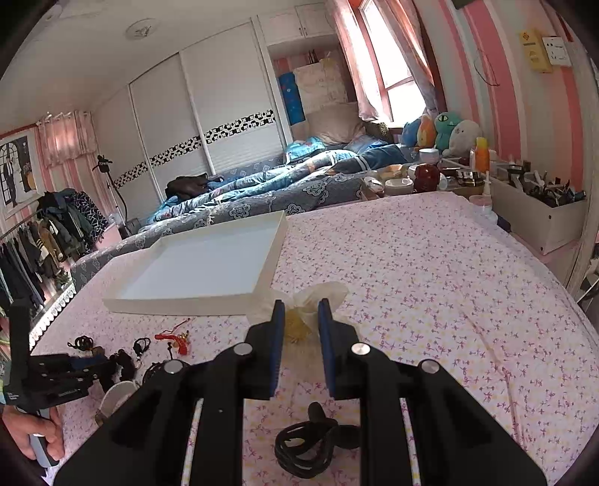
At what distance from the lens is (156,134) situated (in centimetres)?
240.9

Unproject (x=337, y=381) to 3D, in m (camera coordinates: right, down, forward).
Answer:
(0.012, 0.044, 0.064)

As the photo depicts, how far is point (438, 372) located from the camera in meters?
0.06

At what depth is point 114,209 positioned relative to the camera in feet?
8.97

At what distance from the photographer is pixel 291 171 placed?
1.35 m

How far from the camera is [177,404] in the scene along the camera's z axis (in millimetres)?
48

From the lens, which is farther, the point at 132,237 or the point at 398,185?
the point at 132,237

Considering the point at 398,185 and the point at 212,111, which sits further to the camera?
the point at 212,111

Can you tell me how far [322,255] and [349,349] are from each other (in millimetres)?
259

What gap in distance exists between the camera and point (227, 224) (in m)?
0.46

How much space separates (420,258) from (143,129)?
11.552 feet

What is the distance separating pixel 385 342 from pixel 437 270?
4.71 inches

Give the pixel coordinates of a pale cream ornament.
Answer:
[318,294]

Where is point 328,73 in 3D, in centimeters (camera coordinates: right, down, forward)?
(31.8, -197.7, 210.2)

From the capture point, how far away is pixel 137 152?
8.207 feet

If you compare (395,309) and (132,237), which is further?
(132,237)

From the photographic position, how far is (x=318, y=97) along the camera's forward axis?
2.28 metres

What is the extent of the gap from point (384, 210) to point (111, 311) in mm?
557
